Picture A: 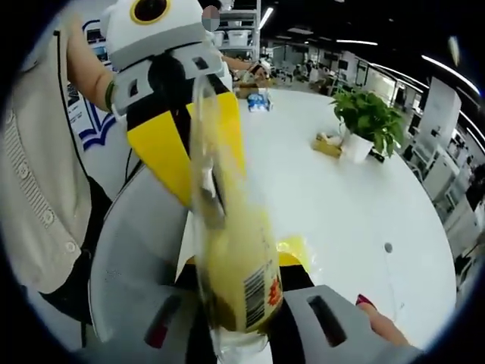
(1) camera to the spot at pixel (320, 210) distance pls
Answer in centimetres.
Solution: Approximately 42.7 cm.
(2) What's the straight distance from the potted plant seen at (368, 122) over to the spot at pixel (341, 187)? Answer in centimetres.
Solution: It comes to 26.9 cm.
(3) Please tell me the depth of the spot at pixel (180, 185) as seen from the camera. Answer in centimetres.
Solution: Close to 6.1 cm.
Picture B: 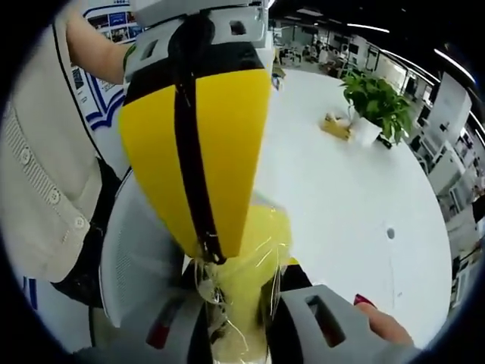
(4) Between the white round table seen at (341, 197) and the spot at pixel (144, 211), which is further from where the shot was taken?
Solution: The white round table seen at (341, 197) is more distant.
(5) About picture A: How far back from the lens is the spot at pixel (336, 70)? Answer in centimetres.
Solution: 402.5 cm or so.
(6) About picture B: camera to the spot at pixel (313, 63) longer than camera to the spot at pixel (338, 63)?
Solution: yes
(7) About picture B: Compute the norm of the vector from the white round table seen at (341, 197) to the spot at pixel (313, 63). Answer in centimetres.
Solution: roughly 617.7 cm
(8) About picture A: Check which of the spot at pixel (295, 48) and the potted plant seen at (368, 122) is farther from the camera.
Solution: I think the spot at pixel (295, 48).
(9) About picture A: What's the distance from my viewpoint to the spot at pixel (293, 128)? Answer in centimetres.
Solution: About 79.9 cm from the camera.
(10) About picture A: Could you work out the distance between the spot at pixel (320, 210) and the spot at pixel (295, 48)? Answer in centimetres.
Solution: It comes to 639.7 cm.
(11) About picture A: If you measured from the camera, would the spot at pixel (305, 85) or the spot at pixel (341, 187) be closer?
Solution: The spot at pixel (341, 187) sits closer.
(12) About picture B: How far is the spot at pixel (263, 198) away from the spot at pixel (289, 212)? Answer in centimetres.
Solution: Roughly 8.1 cm.
